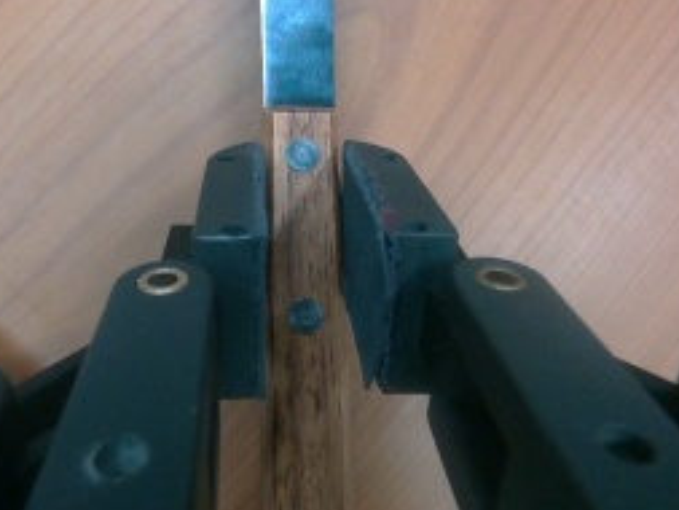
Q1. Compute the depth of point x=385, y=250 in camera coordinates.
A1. roughly 8.7 centimeters

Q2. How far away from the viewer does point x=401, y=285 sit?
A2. roughly 8.8 centimeters

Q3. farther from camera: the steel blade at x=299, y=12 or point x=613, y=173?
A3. point x=613, y=173

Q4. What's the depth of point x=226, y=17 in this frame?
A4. roughly 14.7 centimeters

